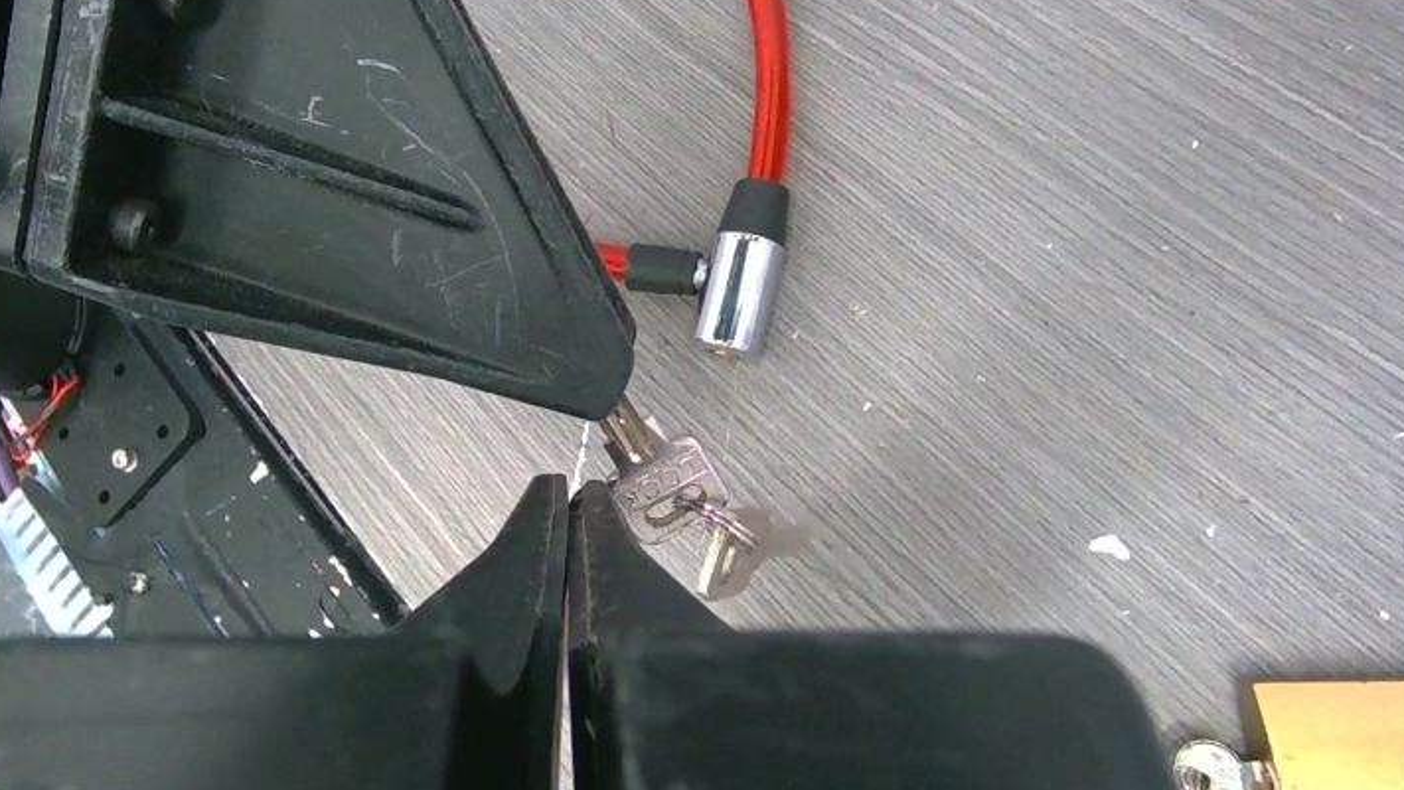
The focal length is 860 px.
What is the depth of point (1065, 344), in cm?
27.1
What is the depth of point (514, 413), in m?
0.33
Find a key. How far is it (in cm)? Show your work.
Location: (747, 540)
Edge pixels: (707, 553), (794, 553)
Apparent span = 794 - 707 = 87 px
True span ≈ 2.9 cm
Depth = focal length × true span / apparent span = 860 × 2.9 / 87 = 28.7 cm
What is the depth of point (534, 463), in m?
0.32
